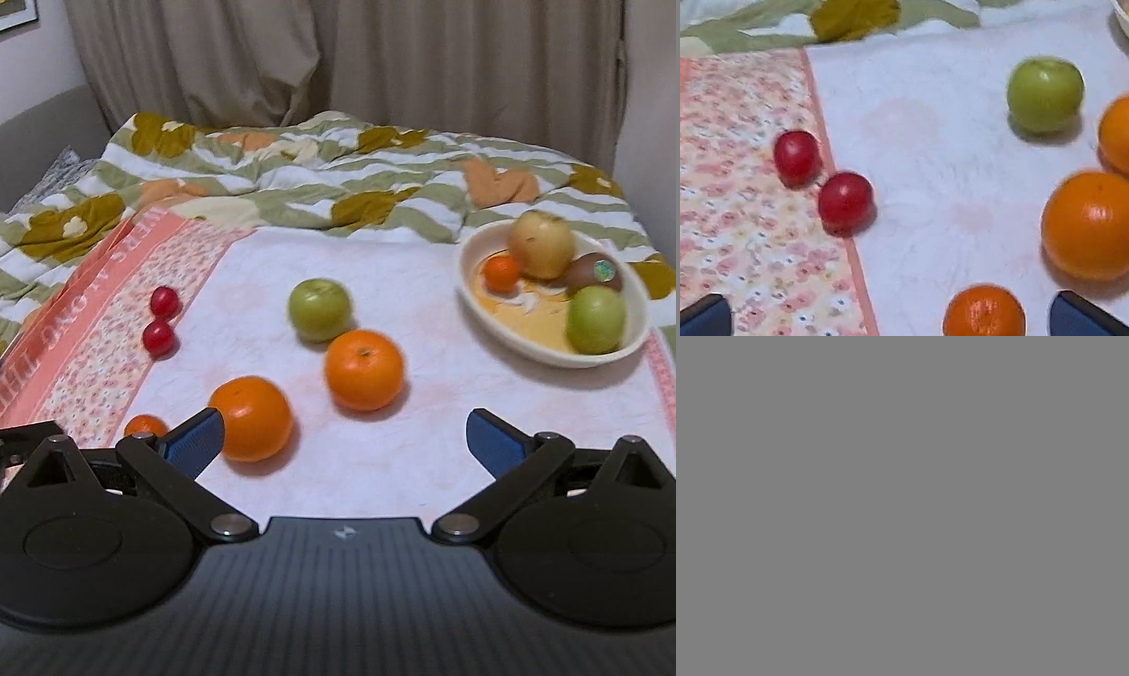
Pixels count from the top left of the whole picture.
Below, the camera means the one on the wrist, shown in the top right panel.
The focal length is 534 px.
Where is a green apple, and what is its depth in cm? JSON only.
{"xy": [1043, 95], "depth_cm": 31.4}
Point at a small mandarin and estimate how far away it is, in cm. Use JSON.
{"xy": [984, 325], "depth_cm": 21.8}
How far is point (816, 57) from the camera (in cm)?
43.0
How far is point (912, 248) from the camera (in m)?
0.283
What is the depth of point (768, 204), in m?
0.312
